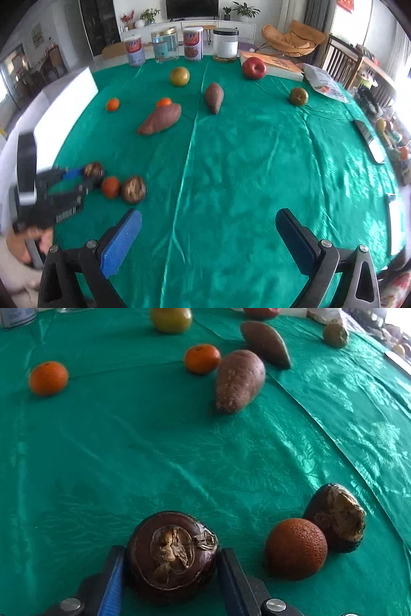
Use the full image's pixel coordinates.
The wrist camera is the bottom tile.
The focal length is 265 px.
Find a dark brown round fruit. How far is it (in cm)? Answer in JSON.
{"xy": [171, 562], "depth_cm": 10.3}
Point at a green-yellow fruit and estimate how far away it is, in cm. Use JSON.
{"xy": [170, 315], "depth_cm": 26.9}
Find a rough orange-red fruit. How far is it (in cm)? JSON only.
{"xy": [296, 549], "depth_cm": 11.1}
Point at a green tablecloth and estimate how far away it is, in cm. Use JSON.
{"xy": [130, 442], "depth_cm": 17.7}
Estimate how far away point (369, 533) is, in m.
0.144
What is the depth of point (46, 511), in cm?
14.0
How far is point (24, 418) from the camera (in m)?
0.187
